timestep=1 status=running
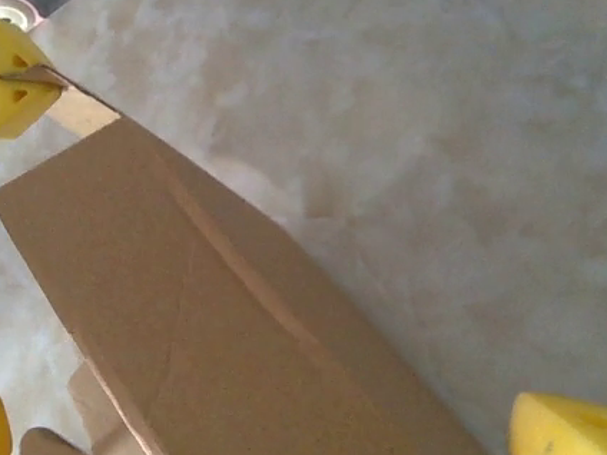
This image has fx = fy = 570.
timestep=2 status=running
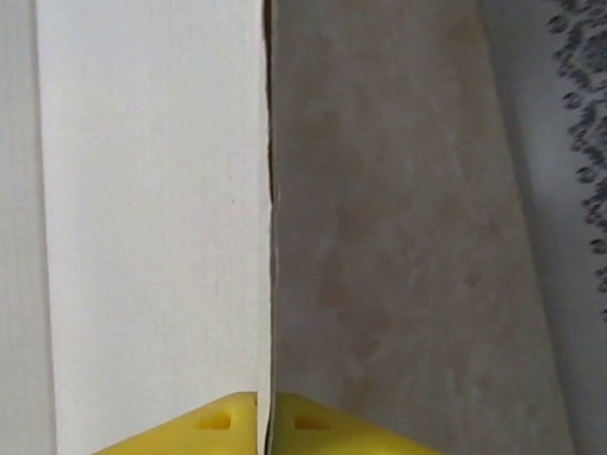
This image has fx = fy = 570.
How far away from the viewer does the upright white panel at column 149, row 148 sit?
The camera is 12.7 cm from the upright white panel at column 149, row 148.
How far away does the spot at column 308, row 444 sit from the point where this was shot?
It's 7.4 cm away.
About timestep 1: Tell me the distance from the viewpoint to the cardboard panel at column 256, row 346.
About 14.0 cm from the camera.
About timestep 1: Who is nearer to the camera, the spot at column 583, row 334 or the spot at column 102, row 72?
The spot at column 583, row 334 is closer to the camera.
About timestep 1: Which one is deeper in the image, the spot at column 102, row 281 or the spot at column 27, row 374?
I'd go with the spot at column 27, row 374.
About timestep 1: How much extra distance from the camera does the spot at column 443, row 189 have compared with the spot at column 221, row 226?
13.2 cm farther.
